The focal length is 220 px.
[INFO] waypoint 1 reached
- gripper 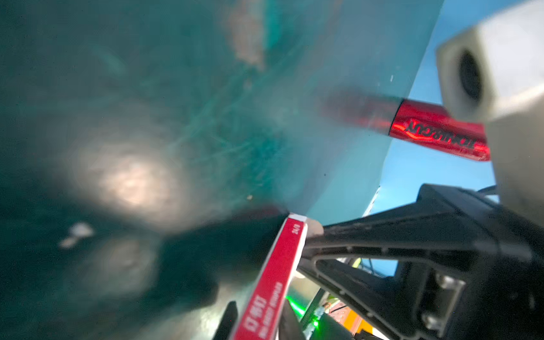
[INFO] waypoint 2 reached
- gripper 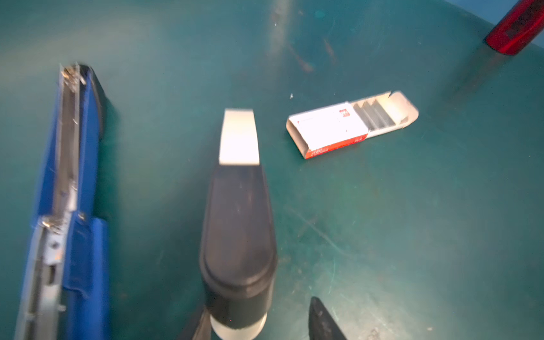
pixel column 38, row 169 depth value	161 mm
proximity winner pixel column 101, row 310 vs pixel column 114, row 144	pixel column 101, row 310
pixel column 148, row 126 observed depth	196 mm
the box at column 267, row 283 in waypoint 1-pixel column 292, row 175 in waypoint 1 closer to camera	the box at column 267, row 283 in waypoint 1
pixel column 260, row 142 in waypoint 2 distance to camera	206 mm
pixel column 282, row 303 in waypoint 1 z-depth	71 mm
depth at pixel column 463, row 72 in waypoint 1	85 mm
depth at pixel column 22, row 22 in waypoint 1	24 mm
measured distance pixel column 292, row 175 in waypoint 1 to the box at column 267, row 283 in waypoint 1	45 mm
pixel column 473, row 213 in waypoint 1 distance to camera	109 mm
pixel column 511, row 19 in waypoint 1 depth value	75 mm
